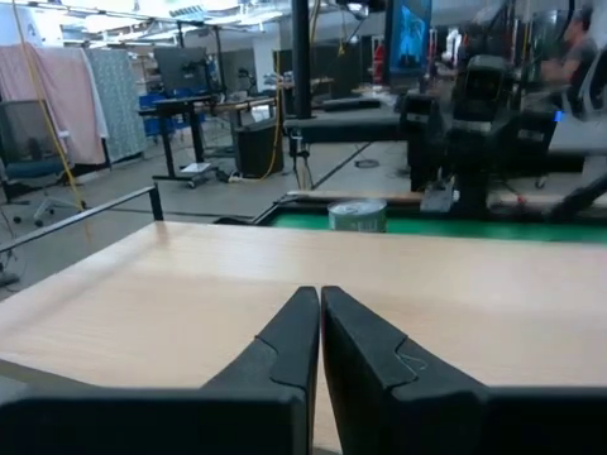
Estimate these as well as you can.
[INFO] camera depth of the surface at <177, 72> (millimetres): 4065
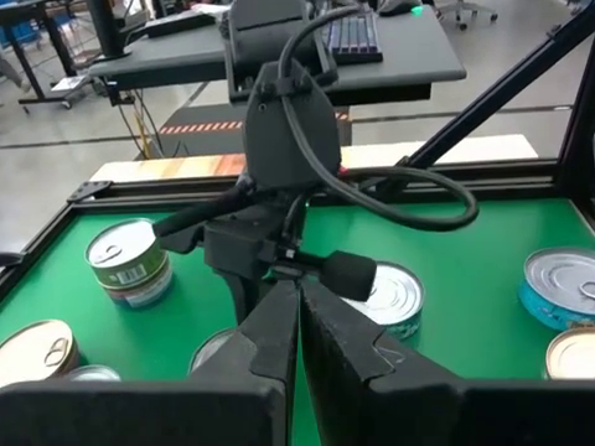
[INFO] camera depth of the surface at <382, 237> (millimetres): 505
